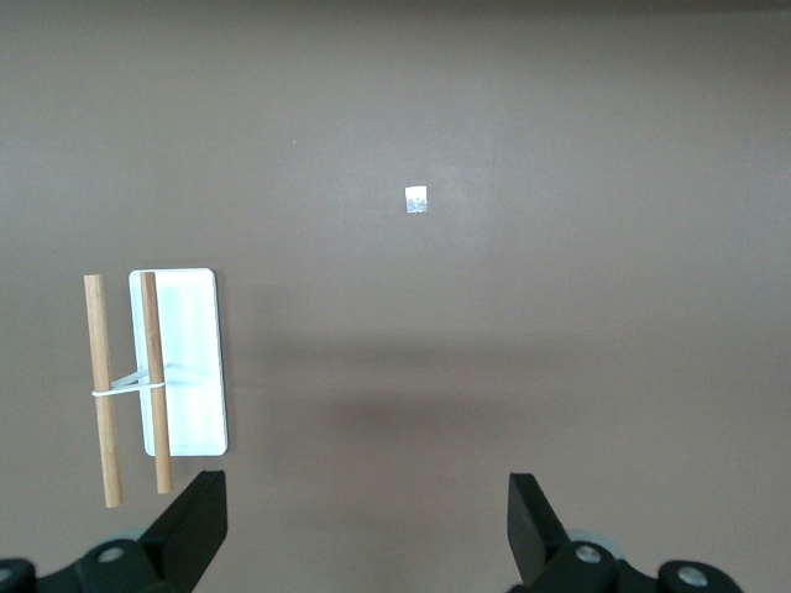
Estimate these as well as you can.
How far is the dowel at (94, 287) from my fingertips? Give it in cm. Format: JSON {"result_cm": 42.5}
